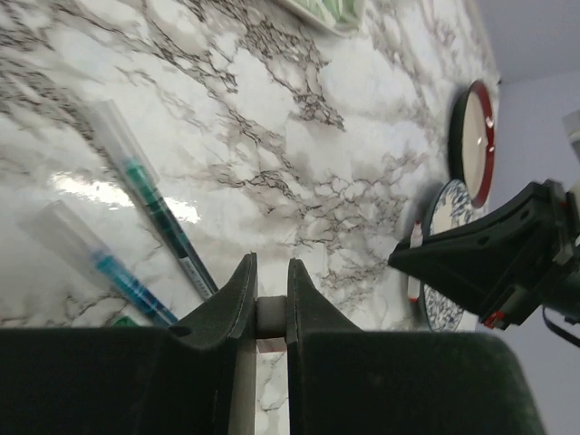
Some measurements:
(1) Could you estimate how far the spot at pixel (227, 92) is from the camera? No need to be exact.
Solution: Approx. 21cm.
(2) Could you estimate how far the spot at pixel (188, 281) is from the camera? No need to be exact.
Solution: Approx. 20cm.
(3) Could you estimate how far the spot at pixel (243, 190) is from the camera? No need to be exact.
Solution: Approx. 22cm.
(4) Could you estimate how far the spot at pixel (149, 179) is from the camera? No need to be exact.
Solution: Approx. 17cm.
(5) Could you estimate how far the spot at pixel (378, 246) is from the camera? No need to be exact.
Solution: Approx. 37cm.
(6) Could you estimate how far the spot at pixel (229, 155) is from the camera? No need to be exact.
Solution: Approx. 22cm.
